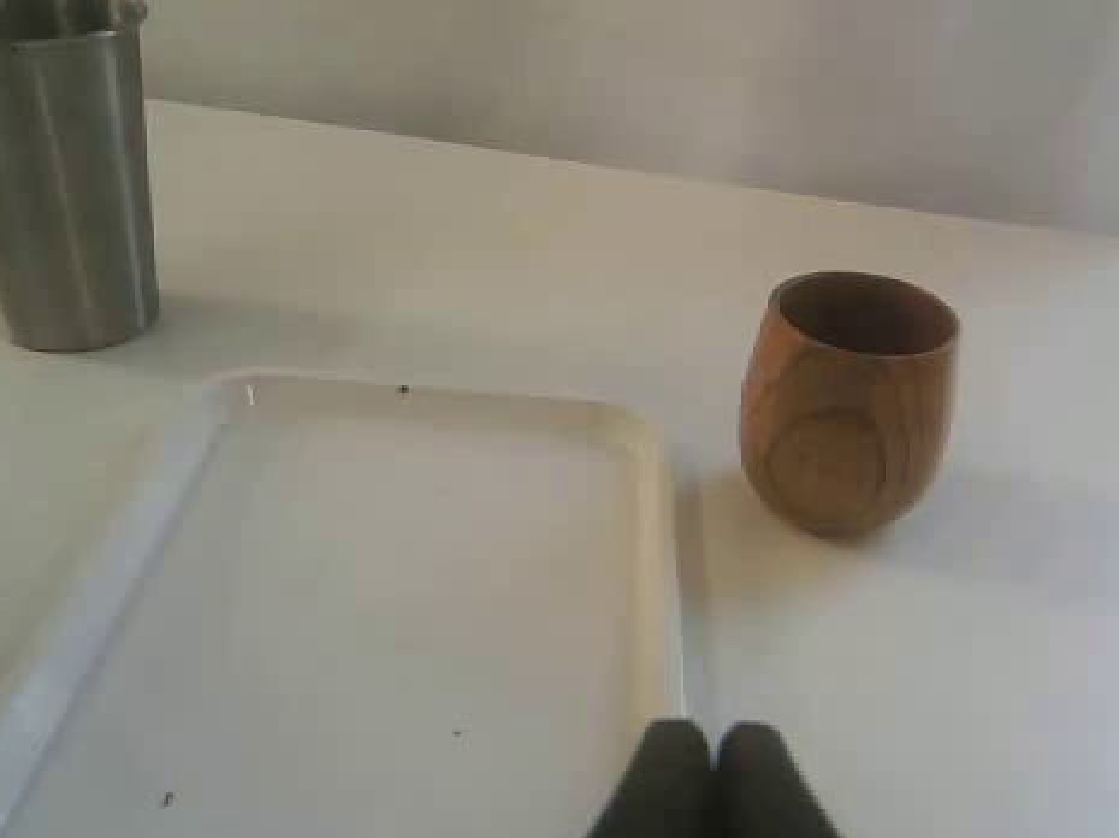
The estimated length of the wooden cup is 10.2 cm.
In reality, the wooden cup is 7.2 cm wide.
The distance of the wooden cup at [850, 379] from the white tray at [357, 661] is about 18.0 cm.
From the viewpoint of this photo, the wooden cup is 39.2 cm away.
